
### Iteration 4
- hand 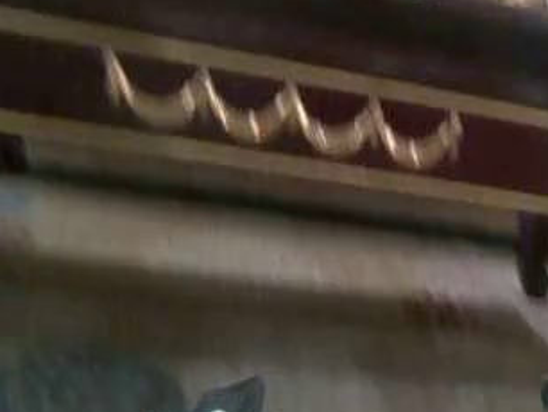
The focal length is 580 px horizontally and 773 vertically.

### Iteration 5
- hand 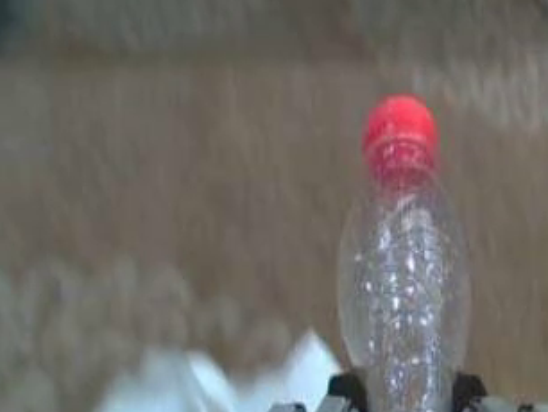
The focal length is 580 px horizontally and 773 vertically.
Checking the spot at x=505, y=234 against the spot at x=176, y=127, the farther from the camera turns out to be the spot at x=176, y=127.
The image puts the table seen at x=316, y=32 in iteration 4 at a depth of 29.1 in.
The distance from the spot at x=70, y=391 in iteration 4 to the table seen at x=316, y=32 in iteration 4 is 21.6 in.
